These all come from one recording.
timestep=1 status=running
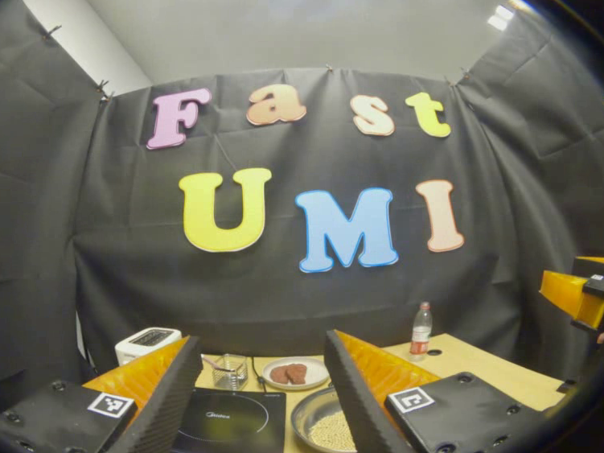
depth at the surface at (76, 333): 64.5 centimeters.
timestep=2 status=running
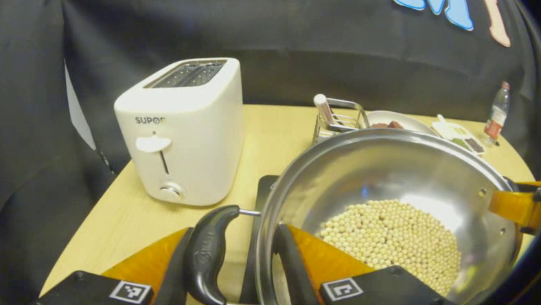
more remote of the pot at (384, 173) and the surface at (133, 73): The surface at (133, 73).
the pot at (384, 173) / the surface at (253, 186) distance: 19.6 centimeters.
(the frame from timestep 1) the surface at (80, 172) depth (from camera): 83.9 centimeters.
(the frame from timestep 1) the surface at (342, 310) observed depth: 90.5 centimeters.
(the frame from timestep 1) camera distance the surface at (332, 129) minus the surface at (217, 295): 17.1 centimeters.
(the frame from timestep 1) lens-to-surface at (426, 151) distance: 106.8 centimeters.
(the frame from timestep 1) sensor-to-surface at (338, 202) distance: 98.7 centimeters.
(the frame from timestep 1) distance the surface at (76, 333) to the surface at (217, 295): 64.9 centimeters.
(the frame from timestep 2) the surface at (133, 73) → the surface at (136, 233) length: 49.0 centimeters.
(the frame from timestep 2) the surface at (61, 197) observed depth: 38.8 centimeters.
